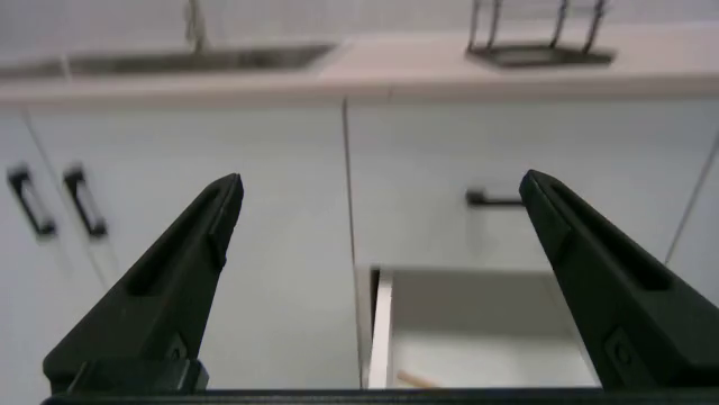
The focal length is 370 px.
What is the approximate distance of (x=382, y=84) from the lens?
416 mm

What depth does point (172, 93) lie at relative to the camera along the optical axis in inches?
18.34

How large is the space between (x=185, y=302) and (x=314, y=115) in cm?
39.3

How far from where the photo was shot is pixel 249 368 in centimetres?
67.4

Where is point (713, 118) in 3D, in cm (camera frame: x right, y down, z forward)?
(37.2, -9.0, 37.6)

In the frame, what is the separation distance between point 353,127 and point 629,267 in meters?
0.40

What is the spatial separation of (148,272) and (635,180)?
536 millimetres

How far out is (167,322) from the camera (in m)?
0.08

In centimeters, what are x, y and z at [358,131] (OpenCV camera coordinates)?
(0.2, -9.4, 46.2)

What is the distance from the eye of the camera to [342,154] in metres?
0.49

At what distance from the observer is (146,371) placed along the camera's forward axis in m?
0.06

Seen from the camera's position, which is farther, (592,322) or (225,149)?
(225,149)

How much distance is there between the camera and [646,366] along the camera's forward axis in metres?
0.07

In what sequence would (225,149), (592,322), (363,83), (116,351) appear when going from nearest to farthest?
(116,351), (592,322), (363,83), (225,149)

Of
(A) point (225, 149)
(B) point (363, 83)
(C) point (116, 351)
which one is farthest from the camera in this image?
(A) point (225, 149)

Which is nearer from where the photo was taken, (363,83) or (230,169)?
(363,83)

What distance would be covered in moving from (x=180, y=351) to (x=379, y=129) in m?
0.40

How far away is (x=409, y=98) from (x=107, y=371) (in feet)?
1.32

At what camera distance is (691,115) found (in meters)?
0.38

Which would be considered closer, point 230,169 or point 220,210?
point 220,210

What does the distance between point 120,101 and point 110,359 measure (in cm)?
53.5

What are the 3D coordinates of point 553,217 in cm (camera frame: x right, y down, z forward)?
(5.8, 0.3, 10.8)

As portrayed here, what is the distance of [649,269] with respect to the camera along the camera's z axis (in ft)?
0.28
